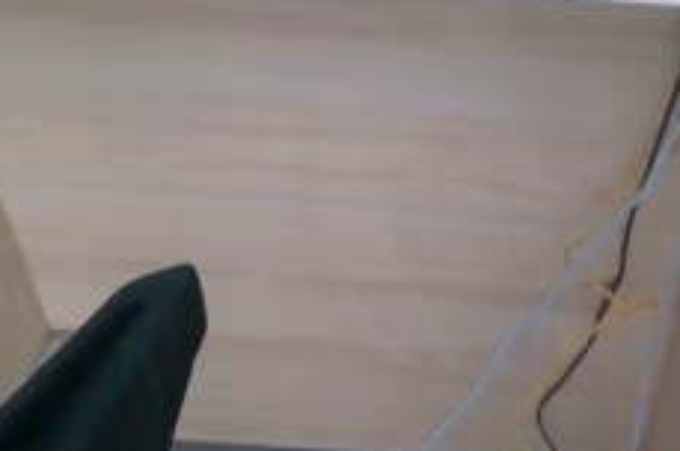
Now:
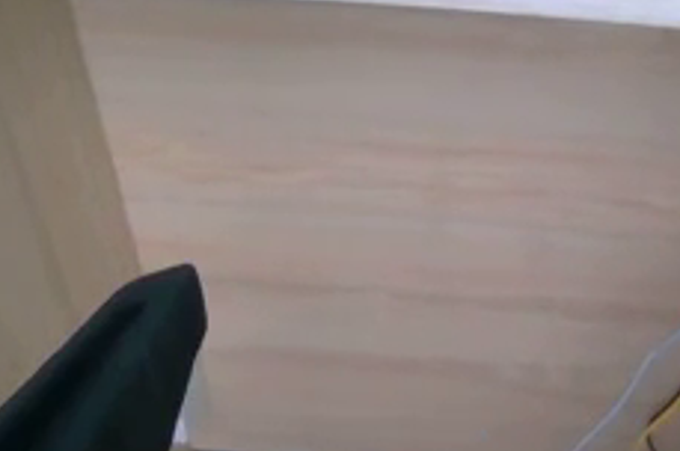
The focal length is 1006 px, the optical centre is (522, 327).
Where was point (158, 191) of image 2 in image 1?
[28, 172]
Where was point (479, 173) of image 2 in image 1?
[340, 154]
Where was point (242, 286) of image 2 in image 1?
[121, 268]
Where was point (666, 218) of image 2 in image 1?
[530, 199]
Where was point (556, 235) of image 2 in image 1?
[424, 217]
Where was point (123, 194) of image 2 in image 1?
out of view
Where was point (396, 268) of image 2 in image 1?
[271, 250]
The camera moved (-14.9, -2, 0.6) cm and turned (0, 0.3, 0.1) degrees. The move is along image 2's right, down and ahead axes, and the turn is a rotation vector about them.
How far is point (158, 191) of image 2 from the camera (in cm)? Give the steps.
Same point in image 1: (28, 172)
Lens distortion: small
Corrected for the turn = (28, 172) rotated by (0, -0.3, -0.1) degrees = (21, 172)
Shift in x = 21 − 158 = -137 px
Pixels from centre = 21 − 522 = -501 px
Depth = (focal length × move right − pixels from centre × move ahead) / shift = (1006 × (-14.9) − (-501) × 0.6) / (-137) = (-14989.4 − (-300.6)) / (-137) = -14688.8 / (-137) = 107.2 cm
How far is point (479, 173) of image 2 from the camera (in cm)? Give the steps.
Same point in image 1: (340, 154)
Lens distortion: small
Corrected for the turn = (340, 154) rotated by (0, -0.3, -0.1) degrees = (334, 154)
Shift in x = 334 − 479 = -145 px
Pixels from centre = 334 − 522 = -188 px
Depth = (focal length × move right − pixels from centre × move ahead) / shift = (1006 × (-14.9) − (-188) × 0.6) / (-145) = (-14989.4 − (-112.8)) / (-145) = -14876.6 / (-145) = 102.6 cm
